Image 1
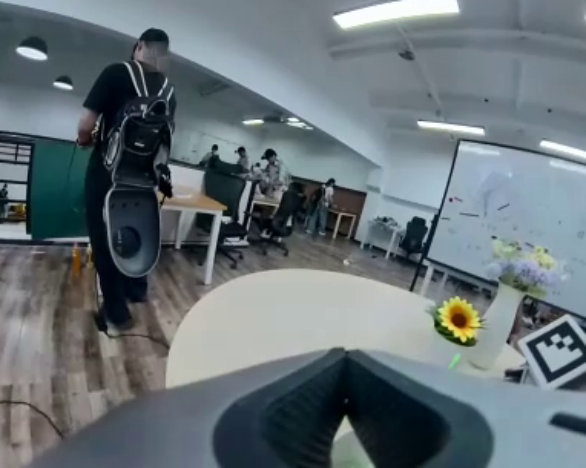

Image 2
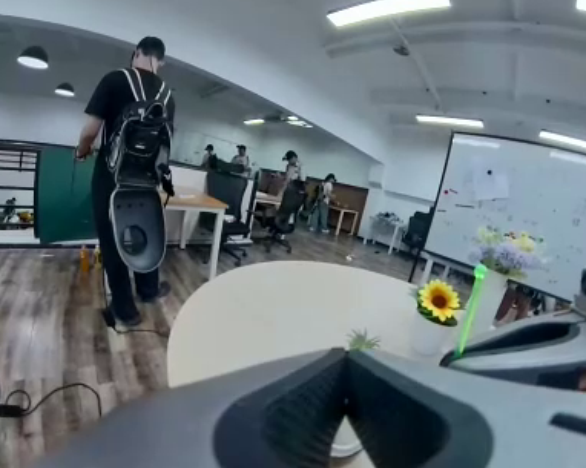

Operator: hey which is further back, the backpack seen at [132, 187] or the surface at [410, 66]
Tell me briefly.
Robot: Farther: the surface at [410, 66]
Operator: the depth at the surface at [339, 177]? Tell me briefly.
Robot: 5.32 metres from the camera.
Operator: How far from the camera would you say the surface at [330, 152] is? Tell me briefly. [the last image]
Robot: 5.30 metres, roughly.
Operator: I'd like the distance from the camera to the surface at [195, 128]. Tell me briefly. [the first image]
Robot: Roughly 4.74 metres from the viewpoint.
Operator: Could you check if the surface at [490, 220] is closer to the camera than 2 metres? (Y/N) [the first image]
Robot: Y.
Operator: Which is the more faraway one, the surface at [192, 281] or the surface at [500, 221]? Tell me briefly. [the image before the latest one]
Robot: Farther: the surface at [192, 281]
